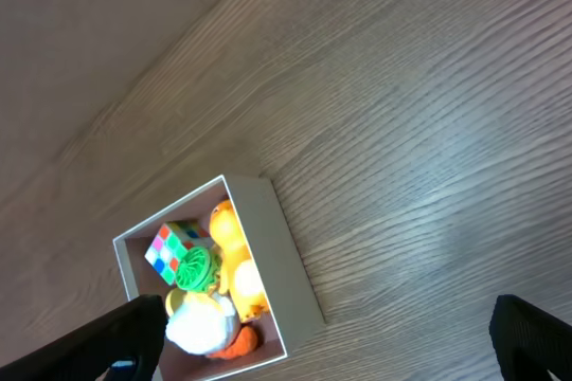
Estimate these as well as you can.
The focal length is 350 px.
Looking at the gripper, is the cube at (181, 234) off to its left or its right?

left

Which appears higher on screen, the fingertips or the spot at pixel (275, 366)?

the fingertips

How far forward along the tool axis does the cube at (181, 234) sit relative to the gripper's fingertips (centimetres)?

30.0 centimetres

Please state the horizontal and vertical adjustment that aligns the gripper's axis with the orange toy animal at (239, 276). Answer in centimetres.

left: 9.1 centimetres, down: 16.8 centimetres

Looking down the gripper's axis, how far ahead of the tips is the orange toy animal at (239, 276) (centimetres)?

22.4 centimetres

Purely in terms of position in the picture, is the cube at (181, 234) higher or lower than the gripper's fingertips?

higher

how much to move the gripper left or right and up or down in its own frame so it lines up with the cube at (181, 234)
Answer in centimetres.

left: 18.3 centimetres, down: 16.3 centimetres

